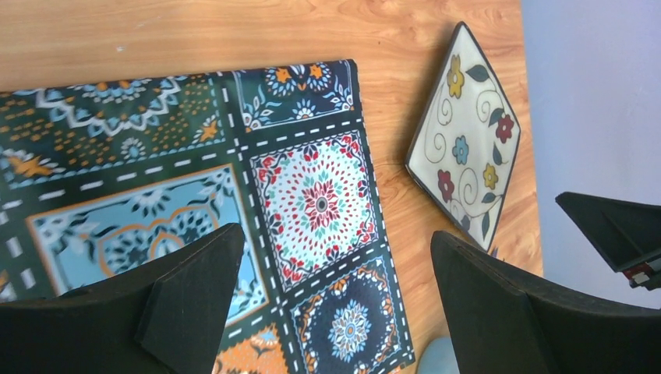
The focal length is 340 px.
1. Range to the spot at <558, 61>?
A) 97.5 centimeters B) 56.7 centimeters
B
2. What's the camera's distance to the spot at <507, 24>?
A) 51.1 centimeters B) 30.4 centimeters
A
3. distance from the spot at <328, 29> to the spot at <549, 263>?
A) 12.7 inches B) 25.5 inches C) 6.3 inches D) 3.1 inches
B
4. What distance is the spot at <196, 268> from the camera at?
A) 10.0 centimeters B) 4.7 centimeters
A
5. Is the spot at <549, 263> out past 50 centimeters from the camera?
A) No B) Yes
B
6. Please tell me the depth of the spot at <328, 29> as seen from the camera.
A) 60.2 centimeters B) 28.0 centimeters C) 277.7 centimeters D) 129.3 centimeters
B
